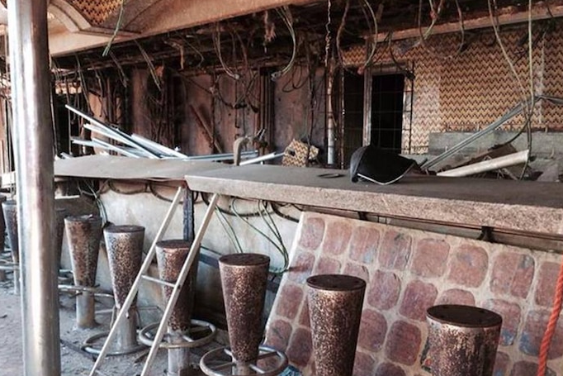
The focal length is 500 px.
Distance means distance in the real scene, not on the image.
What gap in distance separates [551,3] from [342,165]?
10.2 ft

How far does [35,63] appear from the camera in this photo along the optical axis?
8.91ft

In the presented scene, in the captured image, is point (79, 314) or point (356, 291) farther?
point (79, 314)

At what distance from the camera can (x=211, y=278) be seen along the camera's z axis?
3.87 meters

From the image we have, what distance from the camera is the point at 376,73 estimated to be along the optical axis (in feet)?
22.9

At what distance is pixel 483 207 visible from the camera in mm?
1732

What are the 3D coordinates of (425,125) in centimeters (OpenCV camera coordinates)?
(188, -82, 653)

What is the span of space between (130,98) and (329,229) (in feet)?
24.9

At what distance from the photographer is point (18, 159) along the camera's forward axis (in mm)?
2789

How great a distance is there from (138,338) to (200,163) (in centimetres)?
132

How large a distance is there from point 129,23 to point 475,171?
9.81 feet

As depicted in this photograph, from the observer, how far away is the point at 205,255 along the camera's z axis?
390 cm

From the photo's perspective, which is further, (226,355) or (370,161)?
(226,355)

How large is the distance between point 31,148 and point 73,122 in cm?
850

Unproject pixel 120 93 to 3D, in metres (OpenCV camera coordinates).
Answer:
(-3.05, -1.79, 9.54)

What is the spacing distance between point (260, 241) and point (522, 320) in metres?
1.87

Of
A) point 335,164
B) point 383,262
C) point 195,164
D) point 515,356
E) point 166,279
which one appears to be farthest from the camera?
point 335,164

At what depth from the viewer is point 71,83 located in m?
10.1

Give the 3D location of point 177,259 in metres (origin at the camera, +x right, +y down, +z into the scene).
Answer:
(-0.65, 0.44, 3.17)

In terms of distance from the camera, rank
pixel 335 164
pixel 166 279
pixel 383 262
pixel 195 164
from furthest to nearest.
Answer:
1. pixel 335 164
2. pixel 195 164
3. pixel 166 279
4. pixel 383 262

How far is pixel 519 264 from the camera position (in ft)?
7.18

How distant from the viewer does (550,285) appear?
6.80 ft

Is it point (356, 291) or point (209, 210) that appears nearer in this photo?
point (356, 291)
